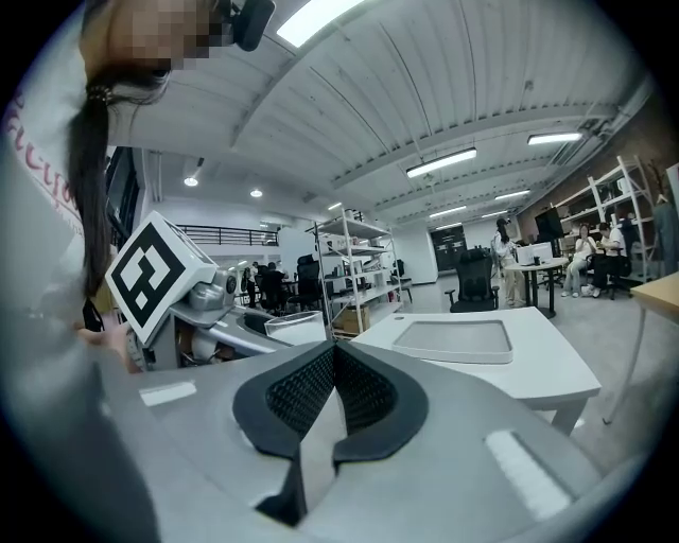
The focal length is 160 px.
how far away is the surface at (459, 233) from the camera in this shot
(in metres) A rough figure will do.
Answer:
4.2 m
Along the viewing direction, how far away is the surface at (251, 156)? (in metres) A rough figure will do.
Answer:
1.3 m
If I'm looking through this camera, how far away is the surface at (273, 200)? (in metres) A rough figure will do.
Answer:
5.2 m
